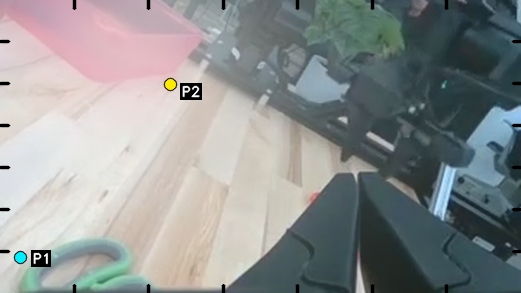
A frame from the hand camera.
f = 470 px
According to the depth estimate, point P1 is 304 mm from the camera.
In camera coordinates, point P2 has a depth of 628 mm.
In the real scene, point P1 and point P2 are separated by 356 mm, point to point.
